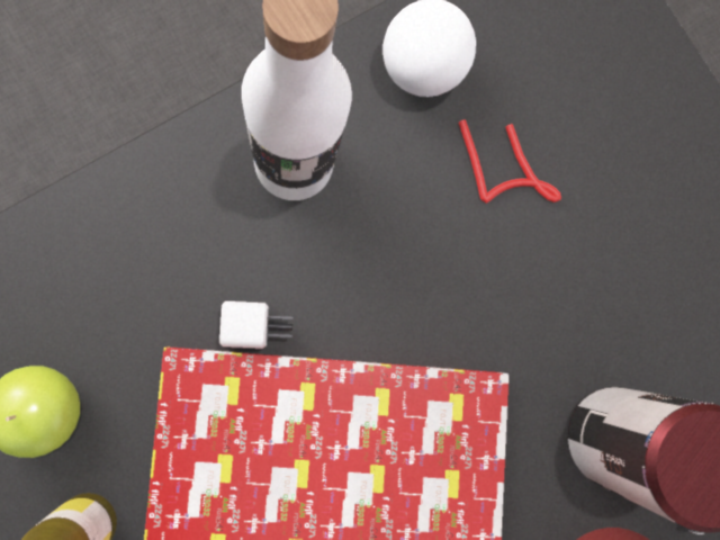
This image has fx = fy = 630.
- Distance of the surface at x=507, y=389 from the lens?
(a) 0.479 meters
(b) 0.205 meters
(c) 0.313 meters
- a
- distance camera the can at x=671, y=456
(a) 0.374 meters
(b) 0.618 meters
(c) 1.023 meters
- a
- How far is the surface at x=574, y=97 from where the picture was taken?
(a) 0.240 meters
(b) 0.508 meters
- b
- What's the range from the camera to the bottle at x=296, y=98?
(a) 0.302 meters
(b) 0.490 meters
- a
